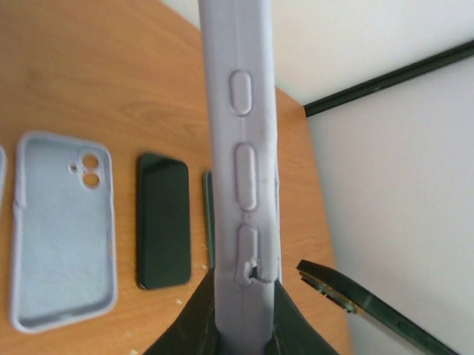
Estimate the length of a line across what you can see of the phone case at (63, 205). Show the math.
True size ≈ 15.6 cm
Endpoints: (63, 136), (63, 325)
Size in the image = 325 - 136 = 189 px
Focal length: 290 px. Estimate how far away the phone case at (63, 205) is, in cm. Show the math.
Depth = focal length * true size / size in the image = 290 * 15.6 / 189 = 23.9 cm
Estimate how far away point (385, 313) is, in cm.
11.2
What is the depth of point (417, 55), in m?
0.674
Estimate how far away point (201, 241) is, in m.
0.372
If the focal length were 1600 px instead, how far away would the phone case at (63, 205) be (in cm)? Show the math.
Depth = focal length * true size / size in the image = 1600 * 15.6 / 189 = 132.1 cm
